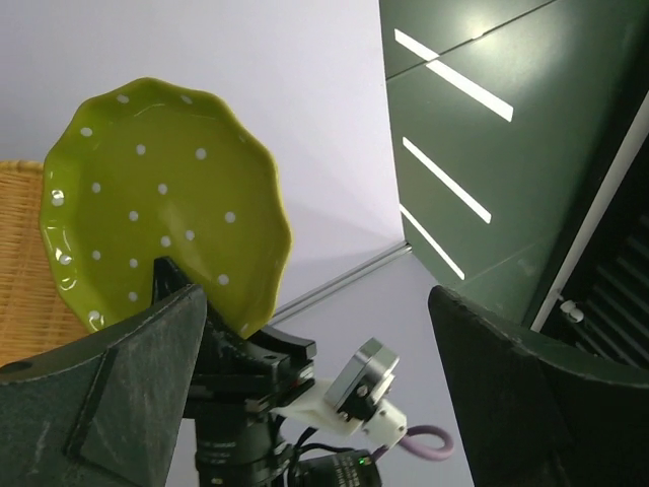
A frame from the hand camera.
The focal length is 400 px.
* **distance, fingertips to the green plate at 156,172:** 7.1 inches
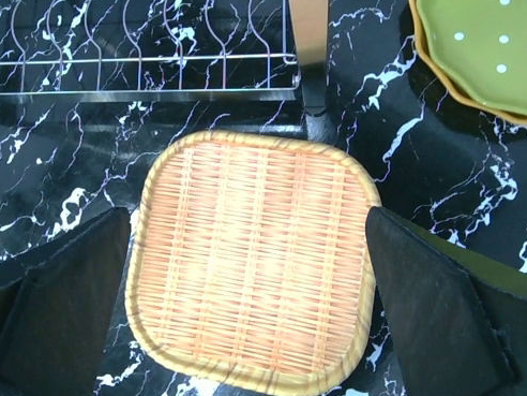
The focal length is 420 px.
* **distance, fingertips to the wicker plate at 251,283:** 8.5 inches
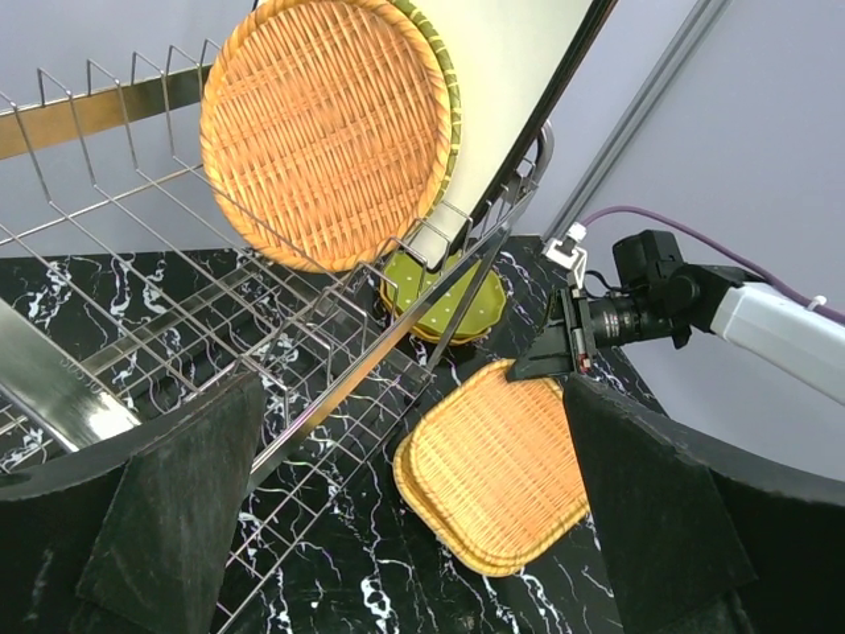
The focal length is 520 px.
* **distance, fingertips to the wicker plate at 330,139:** 9.8 inches
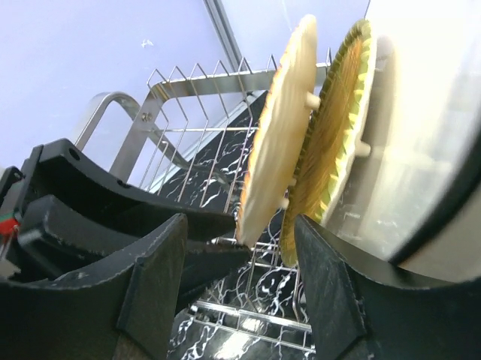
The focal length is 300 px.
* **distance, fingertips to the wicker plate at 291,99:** 2.6 inches
